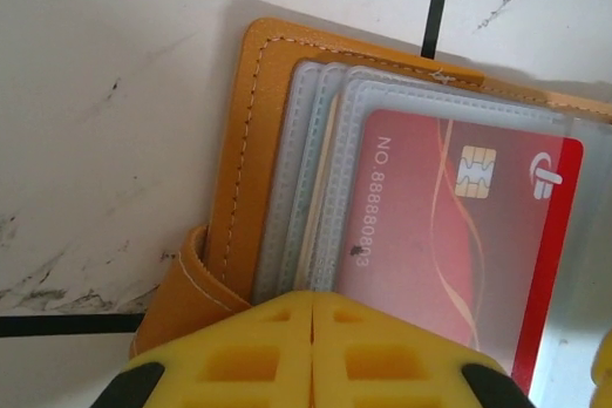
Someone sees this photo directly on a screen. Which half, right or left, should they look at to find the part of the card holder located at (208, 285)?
Left.
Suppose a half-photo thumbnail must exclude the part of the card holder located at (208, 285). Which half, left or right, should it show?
Right.
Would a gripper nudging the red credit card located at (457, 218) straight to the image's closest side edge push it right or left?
Right.
